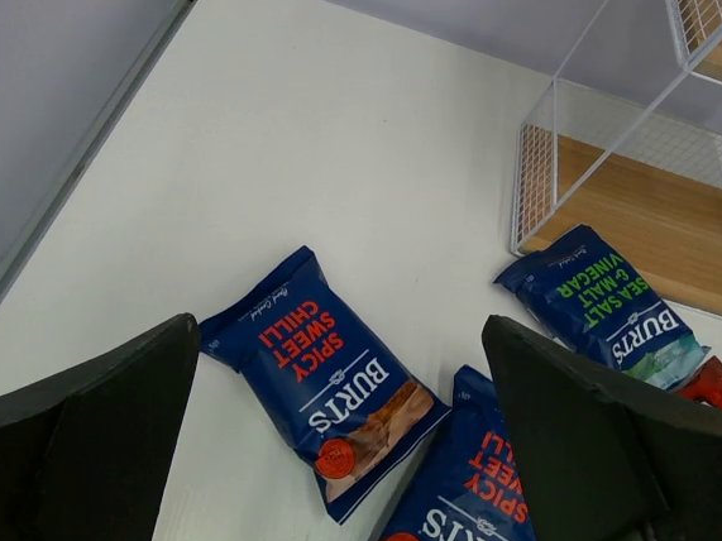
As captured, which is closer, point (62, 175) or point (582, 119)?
point (62, 175)

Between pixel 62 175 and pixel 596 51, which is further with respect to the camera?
pixel 596 51

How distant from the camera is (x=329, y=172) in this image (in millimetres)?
520

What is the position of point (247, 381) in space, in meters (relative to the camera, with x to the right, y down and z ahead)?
(-0.086, 0.083, 0.369)

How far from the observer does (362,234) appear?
0.492 meters

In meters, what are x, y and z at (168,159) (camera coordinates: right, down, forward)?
(-0.192, -0.110, 0.484)

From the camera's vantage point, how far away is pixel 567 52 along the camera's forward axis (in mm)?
672

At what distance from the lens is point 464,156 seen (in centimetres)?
57.6

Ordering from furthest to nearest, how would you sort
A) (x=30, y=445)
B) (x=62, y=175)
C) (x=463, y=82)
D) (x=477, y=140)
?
(x=463, y=82)
(x=477, y=140)
(x=62, y=175)
(x=30, y=445)

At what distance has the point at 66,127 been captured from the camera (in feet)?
1.602

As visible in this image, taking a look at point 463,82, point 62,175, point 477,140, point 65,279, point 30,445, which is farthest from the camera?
point 463,82

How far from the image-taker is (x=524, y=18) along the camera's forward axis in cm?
64.6

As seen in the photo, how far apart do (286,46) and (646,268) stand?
49.2 centimetres

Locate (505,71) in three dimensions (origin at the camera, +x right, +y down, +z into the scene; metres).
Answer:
(0.196, -0.272, 0.670)

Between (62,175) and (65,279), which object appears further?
(62,175)

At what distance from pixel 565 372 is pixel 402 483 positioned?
32.4 centimetres

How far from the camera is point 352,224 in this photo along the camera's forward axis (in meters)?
0.495

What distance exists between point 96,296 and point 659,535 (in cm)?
42.7

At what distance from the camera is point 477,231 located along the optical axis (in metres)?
0.526

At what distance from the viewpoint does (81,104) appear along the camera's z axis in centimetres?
50.2

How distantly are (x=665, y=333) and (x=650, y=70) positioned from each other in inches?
16.10

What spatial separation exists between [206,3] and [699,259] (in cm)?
66.7

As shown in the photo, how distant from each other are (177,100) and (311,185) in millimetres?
175
